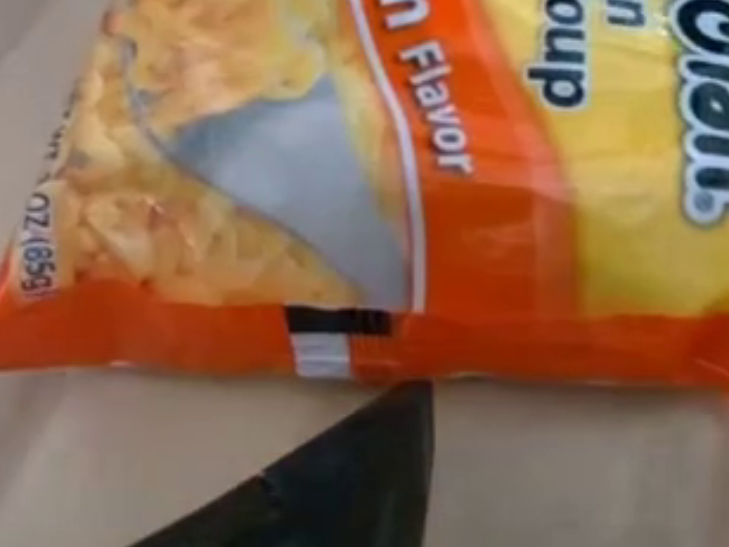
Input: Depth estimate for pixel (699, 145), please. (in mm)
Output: 97
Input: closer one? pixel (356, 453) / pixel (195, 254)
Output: pixel (356, 453)
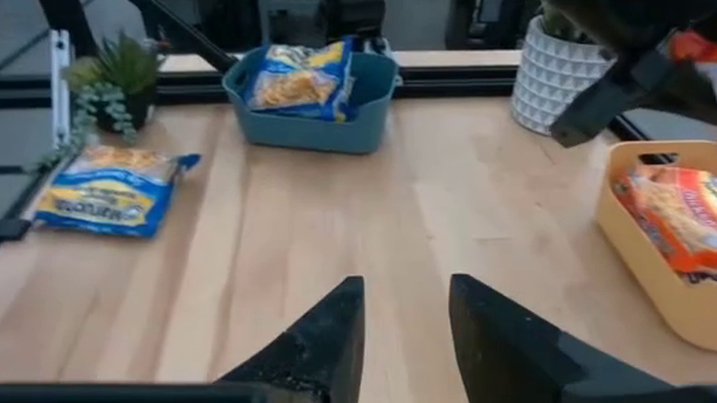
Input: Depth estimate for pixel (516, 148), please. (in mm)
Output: 568
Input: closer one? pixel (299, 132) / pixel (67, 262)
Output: pixel (67, 262)
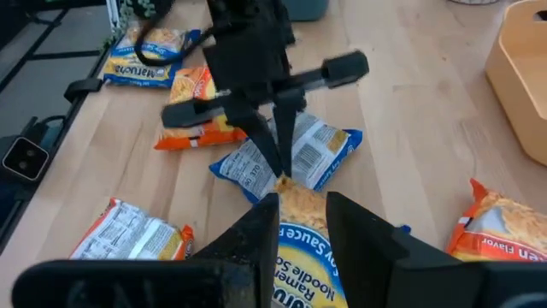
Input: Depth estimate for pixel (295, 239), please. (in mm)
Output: 219
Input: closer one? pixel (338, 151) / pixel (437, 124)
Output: pixel (338, 151)
